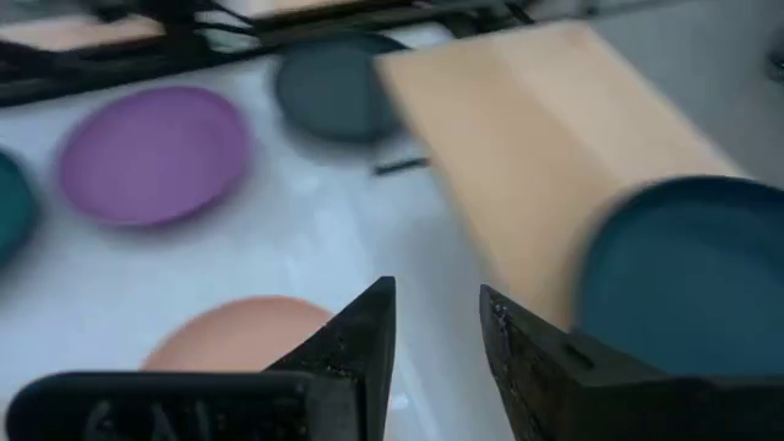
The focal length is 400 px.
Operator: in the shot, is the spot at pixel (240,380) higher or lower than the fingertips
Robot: The spot at pixel (240,380) is lower in the shot.
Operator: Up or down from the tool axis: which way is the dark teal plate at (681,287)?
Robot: It's down in the gripper's frame.
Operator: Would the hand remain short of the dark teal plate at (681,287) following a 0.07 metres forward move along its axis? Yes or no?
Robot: Yes.
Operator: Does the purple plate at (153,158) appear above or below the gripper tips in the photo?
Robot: The purple plate at (153,158) appears above the gripper tips in the photo.
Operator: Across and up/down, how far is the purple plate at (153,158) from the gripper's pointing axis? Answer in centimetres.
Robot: Move the gripper 27.3 centimetres left and 3.0 centimetres down.
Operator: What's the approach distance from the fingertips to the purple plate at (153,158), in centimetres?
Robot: The purple plate at (153,158) is 33.2 centimetres ahead.
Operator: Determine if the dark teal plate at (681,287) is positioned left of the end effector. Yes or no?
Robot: No.
